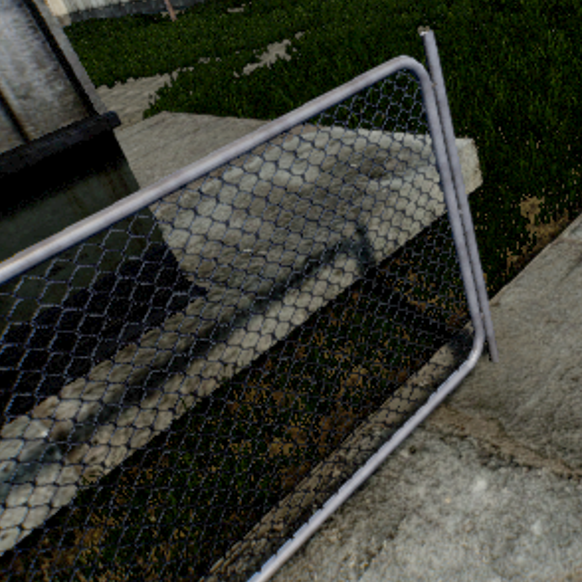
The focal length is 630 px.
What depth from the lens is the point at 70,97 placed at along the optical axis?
15.3 feet

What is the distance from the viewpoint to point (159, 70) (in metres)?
18.5

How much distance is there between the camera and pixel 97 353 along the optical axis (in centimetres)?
488

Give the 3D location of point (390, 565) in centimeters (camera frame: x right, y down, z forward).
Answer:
(52, 136, 330)

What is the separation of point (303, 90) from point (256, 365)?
7.09 meters

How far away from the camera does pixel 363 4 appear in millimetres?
17272

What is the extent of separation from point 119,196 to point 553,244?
11.5 ft

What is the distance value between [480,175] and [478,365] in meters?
2.80

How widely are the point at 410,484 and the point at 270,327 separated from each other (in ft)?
6.22

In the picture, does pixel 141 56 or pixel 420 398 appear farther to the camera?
pixel 141 56

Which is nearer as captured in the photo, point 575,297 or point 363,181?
point 575,297

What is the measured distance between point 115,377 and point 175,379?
1.31 ft

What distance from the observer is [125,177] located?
4.97 meters

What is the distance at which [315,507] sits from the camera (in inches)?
148

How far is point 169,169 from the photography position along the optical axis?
8328 millimetres

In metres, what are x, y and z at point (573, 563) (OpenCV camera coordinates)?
(1.33, 1.26, 2.96)

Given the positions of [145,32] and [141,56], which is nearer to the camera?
[141,56]

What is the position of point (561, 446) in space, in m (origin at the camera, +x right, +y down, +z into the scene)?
(1.52, 0.86, 3.49)

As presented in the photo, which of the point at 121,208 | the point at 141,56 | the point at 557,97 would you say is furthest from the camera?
the point at 141,56

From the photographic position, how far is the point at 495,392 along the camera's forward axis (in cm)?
397

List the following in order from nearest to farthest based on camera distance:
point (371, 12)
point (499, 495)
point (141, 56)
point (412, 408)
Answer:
point (499, 495), point (412, 408), point (371, 12), point (141, 56)

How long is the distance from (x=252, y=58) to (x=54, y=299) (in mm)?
12906

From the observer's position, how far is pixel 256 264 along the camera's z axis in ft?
17.6
